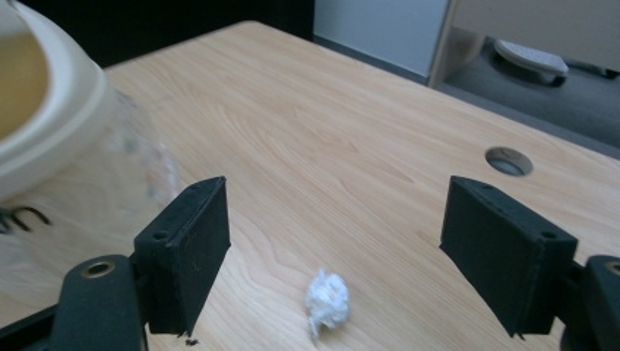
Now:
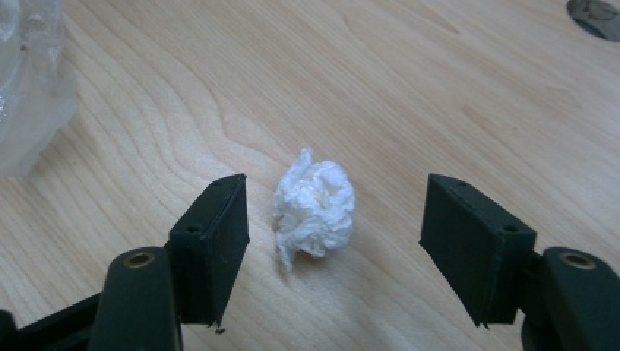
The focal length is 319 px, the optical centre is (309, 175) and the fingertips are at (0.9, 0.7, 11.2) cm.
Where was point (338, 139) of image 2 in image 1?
[341, 259]
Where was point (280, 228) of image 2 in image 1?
[310, 314]
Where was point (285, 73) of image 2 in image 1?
[308, 220]
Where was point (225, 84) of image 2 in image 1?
[274, 230]
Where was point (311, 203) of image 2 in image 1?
[325, 298]
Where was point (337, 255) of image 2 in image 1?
[344, 329]
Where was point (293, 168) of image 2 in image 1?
[314, 279]
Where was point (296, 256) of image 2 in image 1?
[321, 329]
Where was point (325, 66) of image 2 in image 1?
[330, 213]
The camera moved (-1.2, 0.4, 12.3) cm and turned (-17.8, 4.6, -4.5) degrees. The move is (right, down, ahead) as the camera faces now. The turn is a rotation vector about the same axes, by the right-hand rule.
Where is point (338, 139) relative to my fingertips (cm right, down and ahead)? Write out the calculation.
In image 1: (341, 259)
Lens distortion: small
Corrected for the turn = (341, 259) rotated by (17.8, -4.6, 4.5) degrees = (312, 159)
Parallax in x = 312 − 338 = -26 px
Pixels from centre = 312 − 309 = 3 px
Depth = (focal length × move right − pixels from centre × move ahead) / parallax = (319 × (-1.2) − 3 × 12.3) / (-26) = (-382.8 − 36.9) / (-26) = -419.7 / (-26) = 16.1 cm
Right of the camera = (x − centre x) × depth / focal length = (338 − 309) × 16.1 / 319 = 1.5 cm
Down from the camera = (y − centre y) × depth / focal length = (139 − 175) × 16.1 / 319 = -1.8 cm
From the fingertips = (right, down, depth) − fingertips = (1.5, -1.8, 16.1) − (0.9, 0.7, 11.2) = (0.6, -2.5, 4.9) cm
Between the fingers? no
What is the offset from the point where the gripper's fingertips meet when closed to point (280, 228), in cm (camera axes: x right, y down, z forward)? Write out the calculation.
In image 1: (310, 314)
Lens distortion: small
Corrected for the turn = (310, 314) rotated by (17.8, -4.6, 4.5) degrees = (279, 206)
Parallax in y = 206 − 228 = -22 px
Pixels from centre = 206 − 175 = 31 px
Depth = (focal length × move down − pixels from centre × move ahead) / parallax = (319 × 0.4 − 31 × 12.3) / (-22) = (127.6 − 381.3) / (-22) = -253.7 / (-22) = 11.5 cm
Right of the camera = (x − centre x) × depth / focal length = (280 − 309) × 11.5 / 319 = -1.0 cm
Down from the camera = (y − centre y) × depth / focal length = (228 − 175) × 11.5 / 319 = 1.9 cm
From the fingertips = (right, down, depth) − fingertips = (-1.0, 1.9, 11.5) − (0.9, 0.7, 11.2) = (-1.9, 1.2, 0.3) cm
Between the fingers? maybe
